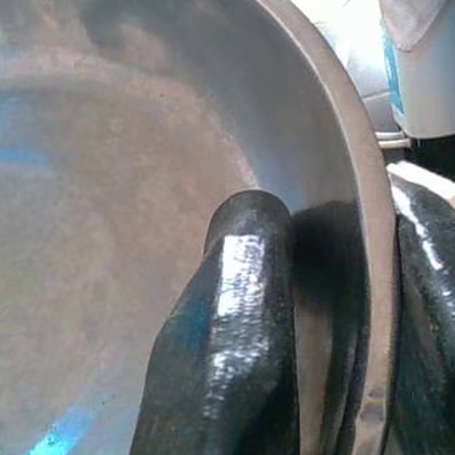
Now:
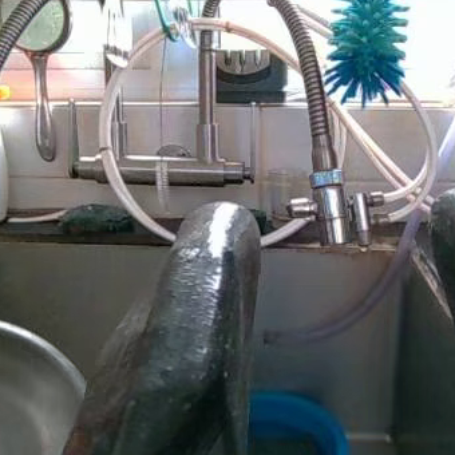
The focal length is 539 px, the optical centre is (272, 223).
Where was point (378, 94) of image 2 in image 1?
hidden
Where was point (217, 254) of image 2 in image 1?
moved
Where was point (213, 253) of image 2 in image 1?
moved
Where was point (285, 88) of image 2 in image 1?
hidden
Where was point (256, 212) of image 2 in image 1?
hidden
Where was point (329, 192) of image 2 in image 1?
hidden
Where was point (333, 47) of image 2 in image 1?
out of view
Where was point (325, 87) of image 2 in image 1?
hidden
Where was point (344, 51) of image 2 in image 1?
out of view
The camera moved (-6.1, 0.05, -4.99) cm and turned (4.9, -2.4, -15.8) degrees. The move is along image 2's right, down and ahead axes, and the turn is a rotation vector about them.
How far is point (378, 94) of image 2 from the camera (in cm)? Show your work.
Match in image 1: hidden, so can't triangulate
Estimated depth ≈ 37.9 cm
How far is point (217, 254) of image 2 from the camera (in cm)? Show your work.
Match in image 1: it moved, so can't triangulate
Estimated depth ≈ 7.3 cm
